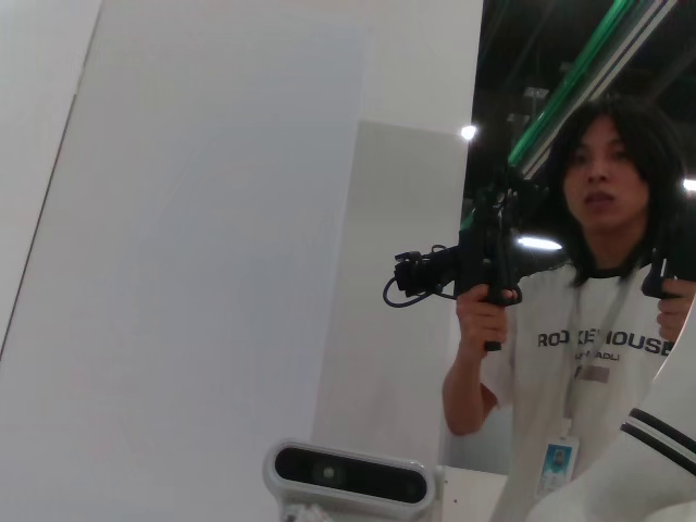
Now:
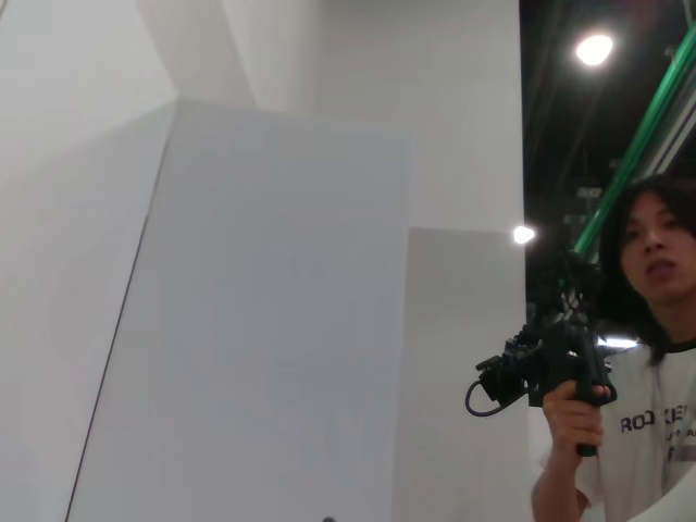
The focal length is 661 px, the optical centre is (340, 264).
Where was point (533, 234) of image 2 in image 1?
[477, 130]
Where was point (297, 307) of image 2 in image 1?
[235, 207]
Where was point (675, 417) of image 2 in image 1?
[588, 338]
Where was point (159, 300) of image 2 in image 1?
[87, 188]
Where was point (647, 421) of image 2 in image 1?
[562, 339]
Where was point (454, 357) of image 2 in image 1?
[386, 255]
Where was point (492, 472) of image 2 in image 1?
[410, 365]
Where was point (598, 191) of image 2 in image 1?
[545, 93]
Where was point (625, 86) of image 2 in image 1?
out of view
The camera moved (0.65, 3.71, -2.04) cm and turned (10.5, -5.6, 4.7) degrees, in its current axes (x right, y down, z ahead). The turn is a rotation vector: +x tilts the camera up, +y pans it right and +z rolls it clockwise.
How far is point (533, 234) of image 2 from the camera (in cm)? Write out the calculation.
In image 1: (477, 130)
Lens distortion: small
Corrected for the turn = (477, 130) rotated by (-10.5, 5.6, -4.7) degrees = (536, 238)
Shift in y = 238 − 234 = 4 px, too small to triangulate
Depth ≈ 500.6 cm
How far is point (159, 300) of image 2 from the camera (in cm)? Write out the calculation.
In image 1: (87, 188)
Lens distortion: small
Corrected for the turn = (87, 188) rotated by (-10.5, 5.6, -4.7) degrees = (159, 328)
Shift in y = 328 − 300 = 28 px
Pixels from centre = 328 − 264 = 64 px
Depth = (focal length × move down − pixels from centre × move ahead) ÷ shift = (661 × 3.71 − 64 × (-2.04)) ÷ 28 = (2452.31 − (-130.56)) ÷ 28 = 2582.87 ÷ 28 = 92.2 cm
